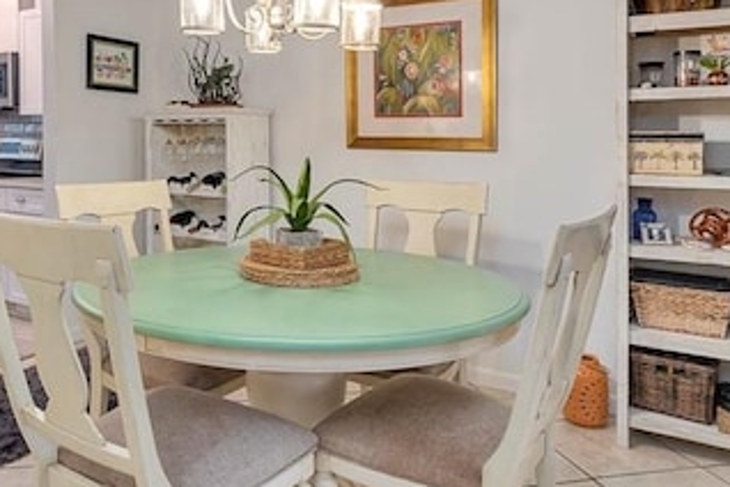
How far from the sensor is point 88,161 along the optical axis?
12.0ft

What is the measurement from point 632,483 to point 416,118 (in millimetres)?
1721

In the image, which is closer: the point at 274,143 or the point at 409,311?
the point at 409,311

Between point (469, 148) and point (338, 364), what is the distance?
1944mm

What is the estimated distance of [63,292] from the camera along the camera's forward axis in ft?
4.02

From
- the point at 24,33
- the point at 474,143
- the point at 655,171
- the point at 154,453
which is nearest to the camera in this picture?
the point at 154,453

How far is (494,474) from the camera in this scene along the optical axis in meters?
1.49

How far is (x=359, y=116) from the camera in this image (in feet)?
11.1

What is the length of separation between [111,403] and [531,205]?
1.96 metres

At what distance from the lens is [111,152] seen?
12.4ft

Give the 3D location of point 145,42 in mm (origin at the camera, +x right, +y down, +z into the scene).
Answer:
(-1356, -1241, 3929)

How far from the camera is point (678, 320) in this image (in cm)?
265

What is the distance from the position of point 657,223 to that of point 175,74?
2734 mm

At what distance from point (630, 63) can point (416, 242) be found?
3.55 ft

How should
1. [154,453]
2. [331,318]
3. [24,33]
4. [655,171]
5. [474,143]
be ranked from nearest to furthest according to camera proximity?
[154,453], [331,318], [655,171], [474,143], [24,33]

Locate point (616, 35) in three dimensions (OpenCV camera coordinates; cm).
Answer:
(91, -78, 257)

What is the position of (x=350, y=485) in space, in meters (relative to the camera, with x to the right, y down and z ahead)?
(-0.06, 0.71, 2.12)

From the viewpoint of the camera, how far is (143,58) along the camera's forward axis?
12.8 feet

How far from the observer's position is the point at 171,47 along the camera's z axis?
3.93 meters

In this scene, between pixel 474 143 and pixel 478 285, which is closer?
pixel 478 285

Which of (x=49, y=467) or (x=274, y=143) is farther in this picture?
(x=274, y=143)

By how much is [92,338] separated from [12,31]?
3.46m

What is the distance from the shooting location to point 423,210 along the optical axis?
8.78ft
